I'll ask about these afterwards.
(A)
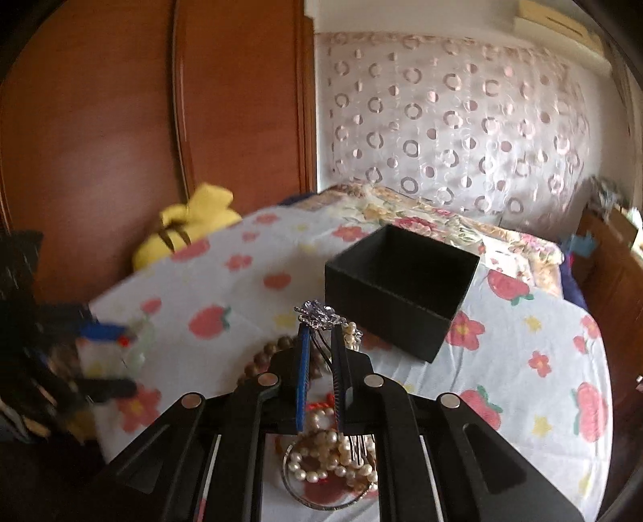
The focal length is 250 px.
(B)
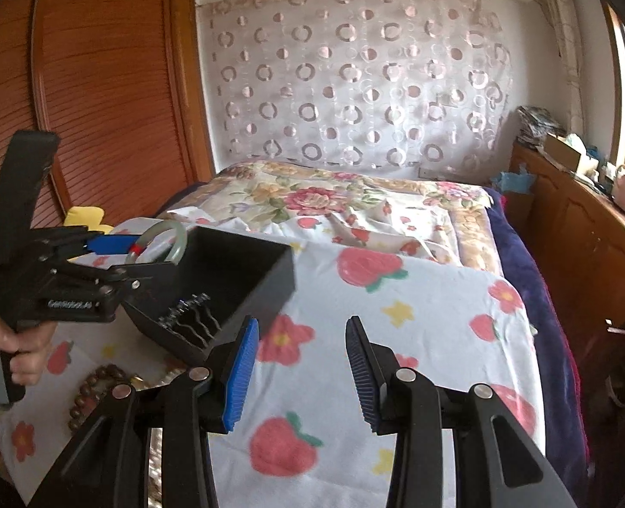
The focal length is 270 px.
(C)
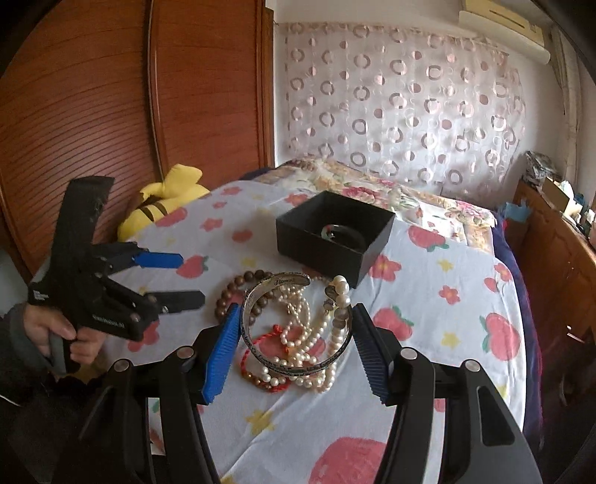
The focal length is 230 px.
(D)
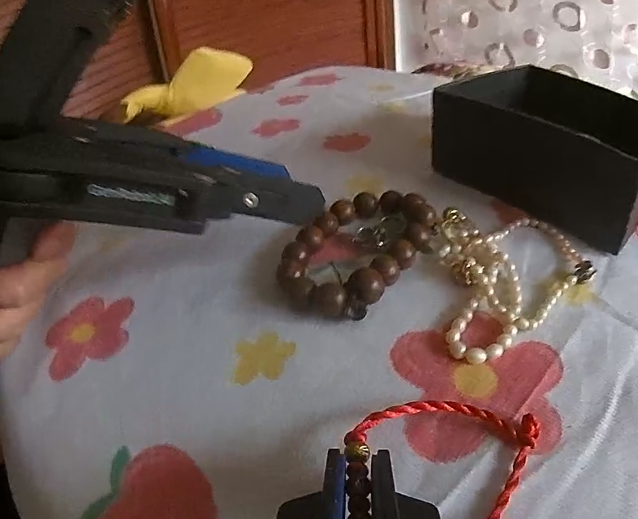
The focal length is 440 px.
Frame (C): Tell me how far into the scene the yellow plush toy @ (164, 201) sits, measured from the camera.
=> 68.7 cm from the camera.
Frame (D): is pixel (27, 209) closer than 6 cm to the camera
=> no
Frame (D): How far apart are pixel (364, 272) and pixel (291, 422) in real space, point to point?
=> The distance is about 6.8 cm.
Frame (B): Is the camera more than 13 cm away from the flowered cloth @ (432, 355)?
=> yes
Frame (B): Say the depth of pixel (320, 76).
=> It's about 161.1 cm away.
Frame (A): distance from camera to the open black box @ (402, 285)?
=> 28.7 cm, roughly.
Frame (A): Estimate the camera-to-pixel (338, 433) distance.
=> 13.6 cm.
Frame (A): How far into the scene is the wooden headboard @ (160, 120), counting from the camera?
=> It's about 59.6 cm away.
